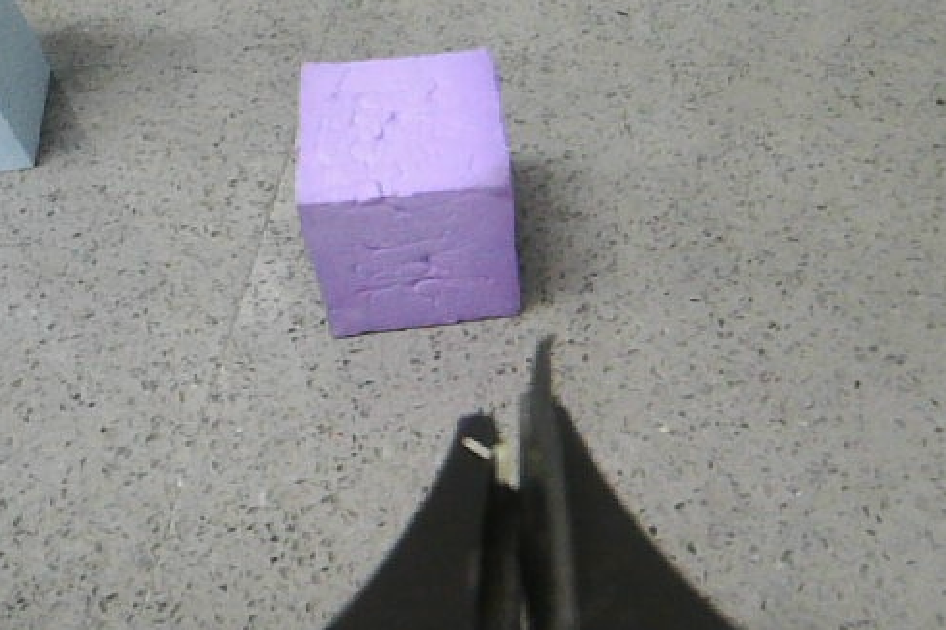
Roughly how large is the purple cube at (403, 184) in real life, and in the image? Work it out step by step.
True size ≈ 8.0 cm
Endpoints: (390, 61), (418, 323)
Apparent size = √((418 - 390)² + (323 - 61)²) = 263 px
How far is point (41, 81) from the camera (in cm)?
37.5
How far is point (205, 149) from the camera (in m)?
0.35
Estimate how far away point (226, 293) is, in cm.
30.7
